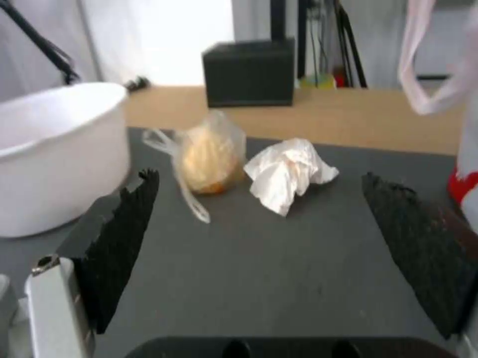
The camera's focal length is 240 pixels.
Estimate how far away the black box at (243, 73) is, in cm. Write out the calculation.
True span ≈ 20.0 cm
Edges: (204, 74), (294, 72)
Apparent span = √((294 - 204)² + (74 - 72)²) = 90 px
Depth = focal length × true span / apparent span = 240 × 20.0 / 90 = 53.3 cm
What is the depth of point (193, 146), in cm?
31.5
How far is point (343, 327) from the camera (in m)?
0.186
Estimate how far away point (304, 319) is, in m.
0.194
